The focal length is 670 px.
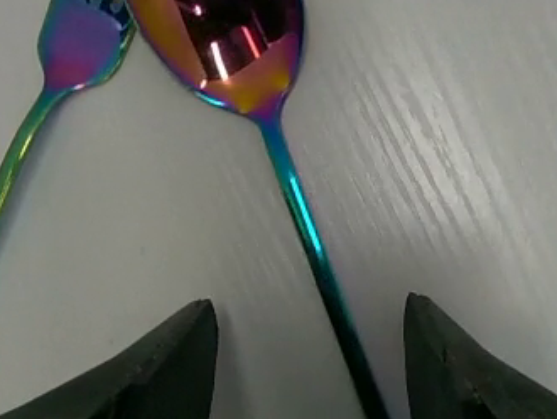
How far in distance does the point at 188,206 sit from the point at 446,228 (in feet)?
0.20

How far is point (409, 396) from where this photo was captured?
138 mm

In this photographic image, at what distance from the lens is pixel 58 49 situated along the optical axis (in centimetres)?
16.6

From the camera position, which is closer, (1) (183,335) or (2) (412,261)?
(1) (183,335)

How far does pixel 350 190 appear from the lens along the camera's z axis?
0.488 feet

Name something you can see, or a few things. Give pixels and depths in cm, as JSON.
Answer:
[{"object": "fork", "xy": [76, 34], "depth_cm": 16.6}]

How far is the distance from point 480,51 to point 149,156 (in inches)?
3.14

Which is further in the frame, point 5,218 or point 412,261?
point 5,218

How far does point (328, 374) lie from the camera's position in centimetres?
14.6

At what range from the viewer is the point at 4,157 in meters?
0.17

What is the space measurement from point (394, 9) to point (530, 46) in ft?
0.10

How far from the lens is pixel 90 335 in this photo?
16.1 centimetres

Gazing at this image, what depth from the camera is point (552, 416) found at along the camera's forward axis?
0.257ft

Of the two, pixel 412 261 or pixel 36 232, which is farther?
pixel 36 232

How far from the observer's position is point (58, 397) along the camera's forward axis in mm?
93

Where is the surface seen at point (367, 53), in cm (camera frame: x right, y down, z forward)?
(2.0, -3.5, 15.1)

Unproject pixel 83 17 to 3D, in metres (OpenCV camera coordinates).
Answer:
(-0.047, -0.046, 0.166)
